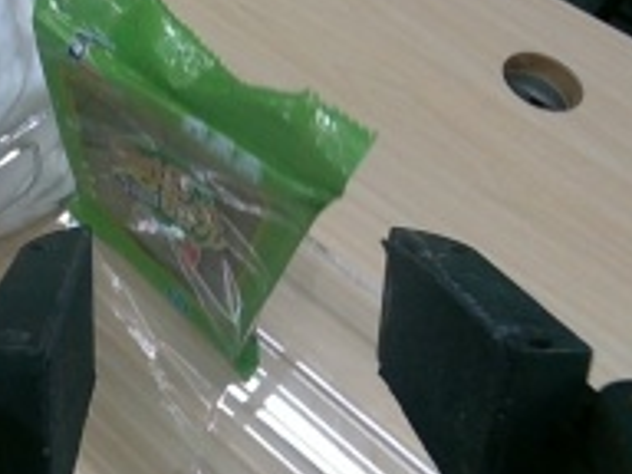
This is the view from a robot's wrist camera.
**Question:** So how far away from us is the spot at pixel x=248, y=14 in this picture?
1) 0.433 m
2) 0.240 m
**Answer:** 1

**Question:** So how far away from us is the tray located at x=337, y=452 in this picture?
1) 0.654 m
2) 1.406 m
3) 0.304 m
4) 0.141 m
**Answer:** 3

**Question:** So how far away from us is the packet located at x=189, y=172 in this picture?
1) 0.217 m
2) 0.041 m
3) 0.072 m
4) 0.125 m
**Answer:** 1

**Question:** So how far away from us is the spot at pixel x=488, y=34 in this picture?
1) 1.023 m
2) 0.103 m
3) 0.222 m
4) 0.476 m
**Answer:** 4

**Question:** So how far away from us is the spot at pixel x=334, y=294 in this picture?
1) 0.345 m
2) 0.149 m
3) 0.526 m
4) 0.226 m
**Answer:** 1

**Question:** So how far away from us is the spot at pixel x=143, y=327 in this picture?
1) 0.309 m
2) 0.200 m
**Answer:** 1

